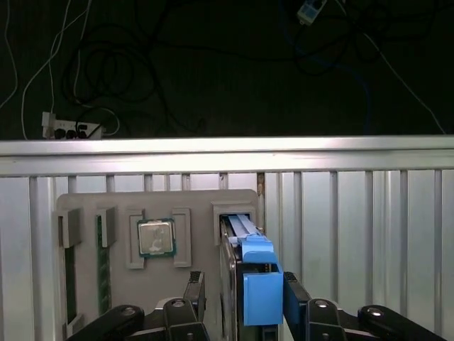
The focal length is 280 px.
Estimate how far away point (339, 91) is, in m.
1.131
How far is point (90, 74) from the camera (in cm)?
110.5
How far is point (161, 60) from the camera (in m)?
1.104
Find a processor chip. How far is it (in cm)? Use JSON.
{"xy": [154, 232], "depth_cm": 27.6}
